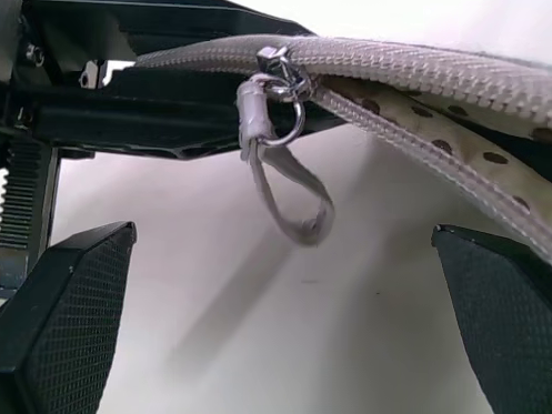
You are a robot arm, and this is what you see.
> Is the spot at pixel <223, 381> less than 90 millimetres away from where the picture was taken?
nope
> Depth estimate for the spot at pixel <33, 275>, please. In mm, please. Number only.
66
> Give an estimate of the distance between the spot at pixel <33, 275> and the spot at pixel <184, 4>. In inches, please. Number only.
2.7
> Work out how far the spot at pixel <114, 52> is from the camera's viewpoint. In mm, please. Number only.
111
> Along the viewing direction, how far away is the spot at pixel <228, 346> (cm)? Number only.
14.8
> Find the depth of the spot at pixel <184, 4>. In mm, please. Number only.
100
